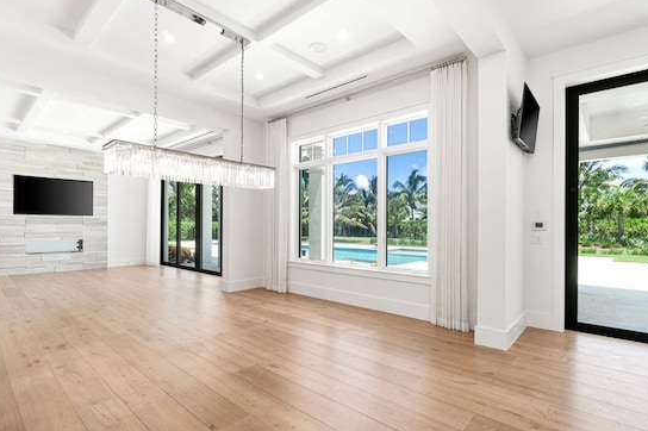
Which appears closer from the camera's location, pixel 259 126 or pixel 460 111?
pixel 460 111

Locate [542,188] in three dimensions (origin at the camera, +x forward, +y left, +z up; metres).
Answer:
(3.87, -2.49, 0.30)

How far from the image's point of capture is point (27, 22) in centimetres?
325

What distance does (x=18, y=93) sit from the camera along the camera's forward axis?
4.99 meters

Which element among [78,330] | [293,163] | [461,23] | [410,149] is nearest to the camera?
[461,23]

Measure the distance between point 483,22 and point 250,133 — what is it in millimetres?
4215

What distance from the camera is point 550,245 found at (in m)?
3.79

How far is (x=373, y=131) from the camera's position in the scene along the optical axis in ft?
16.2

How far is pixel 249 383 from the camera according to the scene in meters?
2.36

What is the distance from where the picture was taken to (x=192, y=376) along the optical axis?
8.02 ft

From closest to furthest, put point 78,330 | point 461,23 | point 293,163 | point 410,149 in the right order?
point 461,23 < point 78,330 < point 410,149 < point 293,163

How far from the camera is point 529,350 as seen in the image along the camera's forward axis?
312 cm

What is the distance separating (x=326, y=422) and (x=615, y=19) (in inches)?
168

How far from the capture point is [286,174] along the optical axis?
578cm

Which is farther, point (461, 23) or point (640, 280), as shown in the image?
point (640, 280)

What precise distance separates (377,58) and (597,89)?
7.94 feet

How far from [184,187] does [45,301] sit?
4592 mm

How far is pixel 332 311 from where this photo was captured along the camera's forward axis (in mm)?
4462

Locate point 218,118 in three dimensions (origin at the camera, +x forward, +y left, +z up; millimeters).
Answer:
(5568, 1807, 1645)

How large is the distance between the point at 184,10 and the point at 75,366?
328cm

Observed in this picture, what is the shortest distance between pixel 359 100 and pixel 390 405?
4037 millimetres

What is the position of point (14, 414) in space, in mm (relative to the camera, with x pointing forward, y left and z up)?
(1875, 1894, -1221)

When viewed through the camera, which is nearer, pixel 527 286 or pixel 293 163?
pixel 527 286
